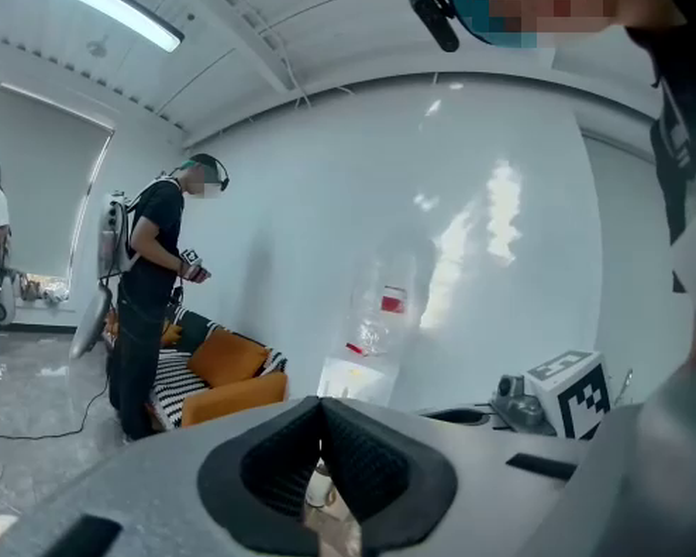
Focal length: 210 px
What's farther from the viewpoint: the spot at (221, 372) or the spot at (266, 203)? The spot at (266, 203)
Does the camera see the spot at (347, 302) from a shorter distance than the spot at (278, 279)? Yes
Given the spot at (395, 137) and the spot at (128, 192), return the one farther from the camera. The spot at (128, 192)
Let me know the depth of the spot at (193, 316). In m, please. About 1.65 meters
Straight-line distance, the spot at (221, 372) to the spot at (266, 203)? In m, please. About 1.30 meters
